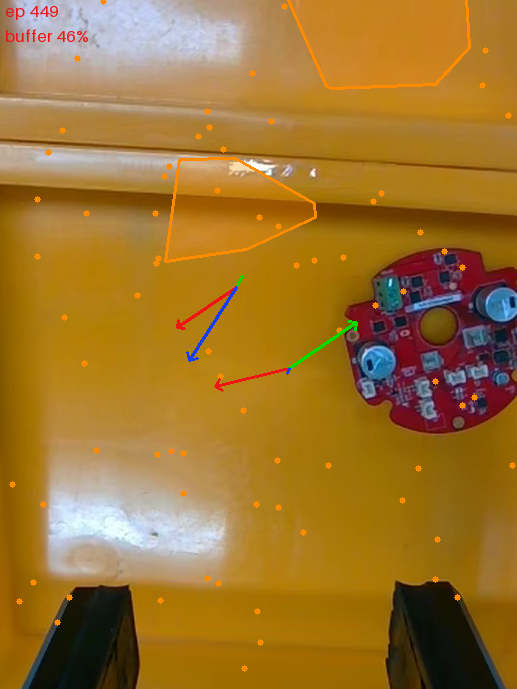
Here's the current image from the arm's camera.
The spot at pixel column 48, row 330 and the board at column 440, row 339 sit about 7.7 in from each other.
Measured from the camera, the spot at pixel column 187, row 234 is 10.8 in away.
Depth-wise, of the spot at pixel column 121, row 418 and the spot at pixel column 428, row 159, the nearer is the spot at pixel column 428, row 159.
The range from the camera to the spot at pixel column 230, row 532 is 12.9 in.
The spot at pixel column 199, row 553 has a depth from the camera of 13.1 in.
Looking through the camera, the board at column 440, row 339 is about 11.1 in away.
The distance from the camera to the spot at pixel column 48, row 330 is 11.5 in.
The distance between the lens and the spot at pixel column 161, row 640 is 13.8 in.
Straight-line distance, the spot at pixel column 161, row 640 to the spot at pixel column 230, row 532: 3.5 in.
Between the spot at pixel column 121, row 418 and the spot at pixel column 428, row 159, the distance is 7.8 in.
